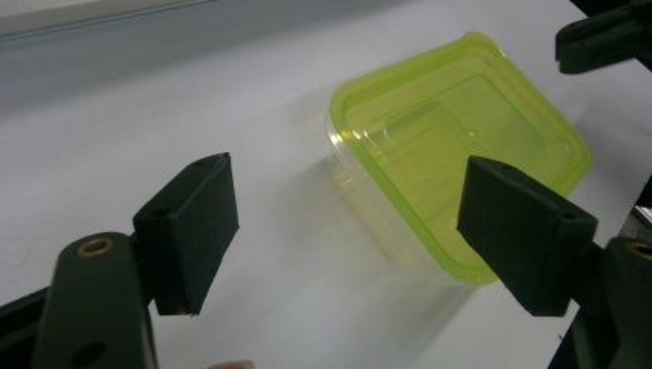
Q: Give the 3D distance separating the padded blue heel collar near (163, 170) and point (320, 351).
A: I can't tell, because I don't see any padded blue heel collar.
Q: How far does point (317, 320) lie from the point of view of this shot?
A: ~156 millimeters
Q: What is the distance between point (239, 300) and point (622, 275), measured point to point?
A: ~132 millimeters
